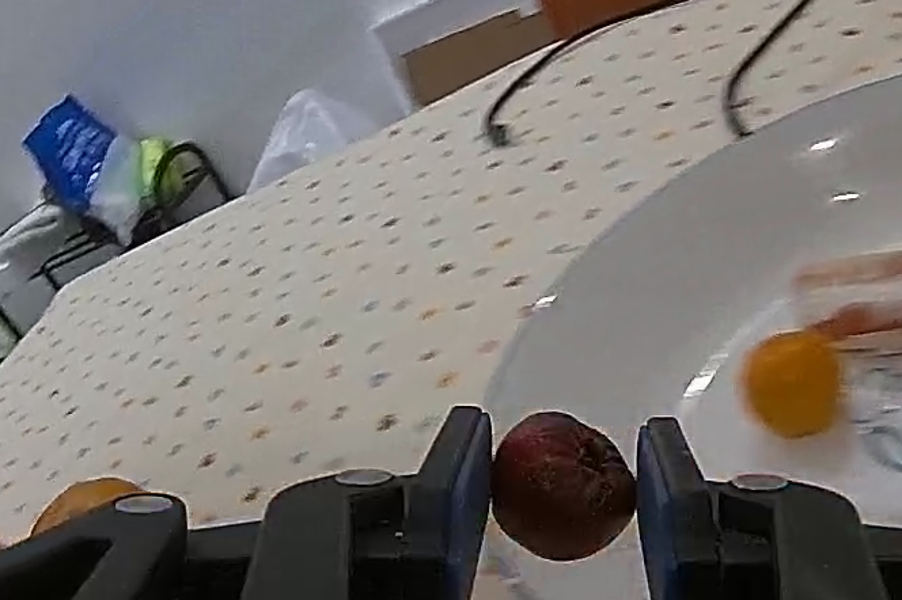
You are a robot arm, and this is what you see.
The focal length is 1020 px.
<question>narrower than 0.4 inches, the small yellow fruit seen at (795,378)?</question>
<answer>No</answer>
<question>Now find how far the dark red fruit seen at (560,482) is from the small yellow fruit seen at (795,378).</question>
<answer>5.1 inches</answer>
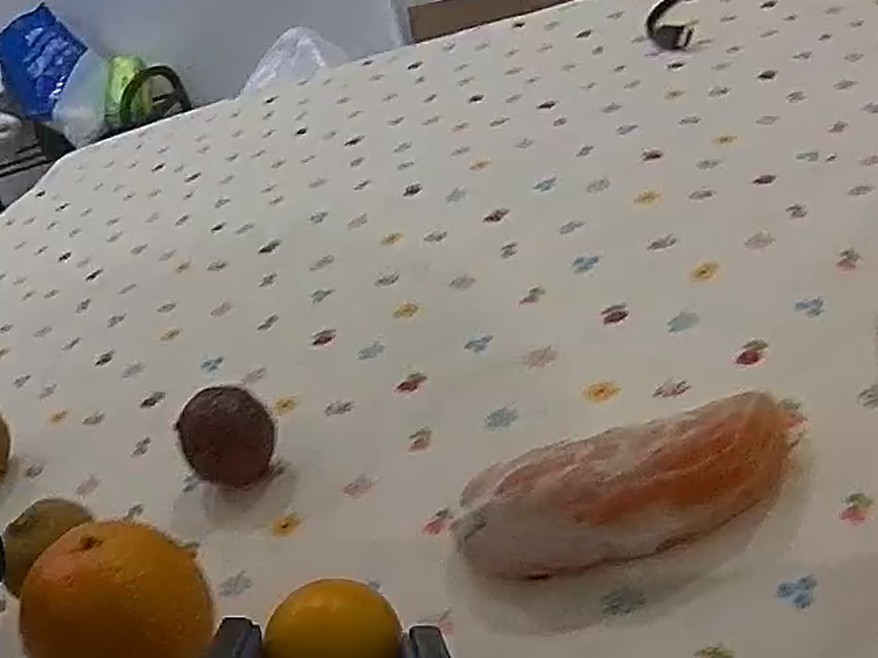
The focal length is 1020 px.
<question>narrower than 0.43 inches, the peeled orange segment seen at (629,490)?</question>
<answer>No</answer>
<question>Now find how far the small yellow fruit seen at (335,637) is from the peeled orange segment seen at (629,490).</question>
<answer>3.0 inches</answer>
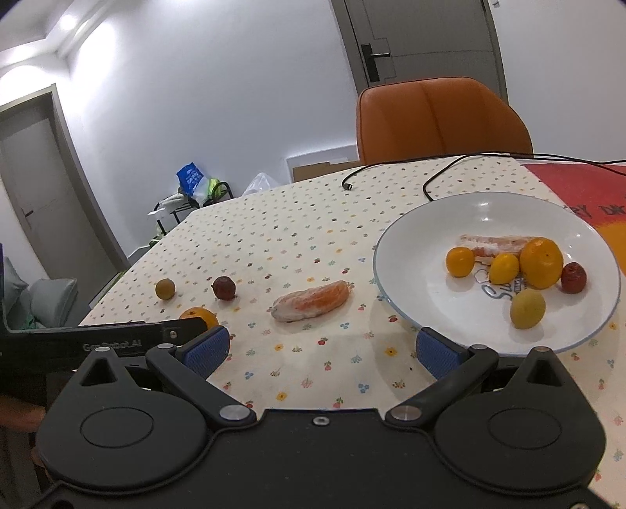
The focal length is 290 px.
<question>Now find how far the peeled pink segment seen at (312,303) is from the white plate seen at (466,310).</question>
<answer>4.8 inches</answer>
